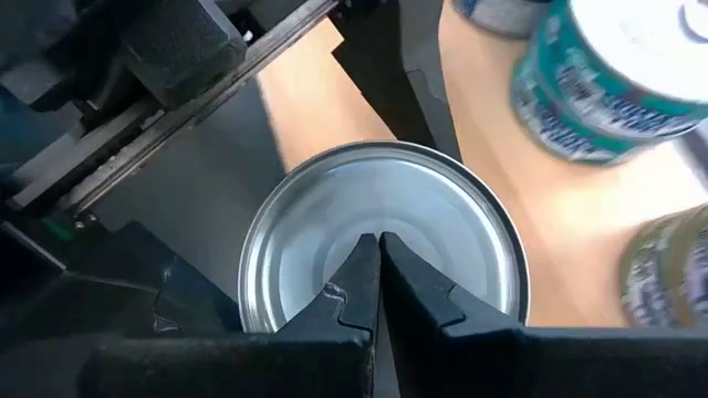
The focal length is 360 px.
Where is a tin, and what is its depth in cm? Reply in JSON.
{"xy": [374, 187], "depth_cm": 12.6}
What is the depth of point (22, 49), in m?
0.074
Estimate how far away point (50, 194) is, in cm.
9.0
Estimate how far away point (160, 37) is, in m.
0.075
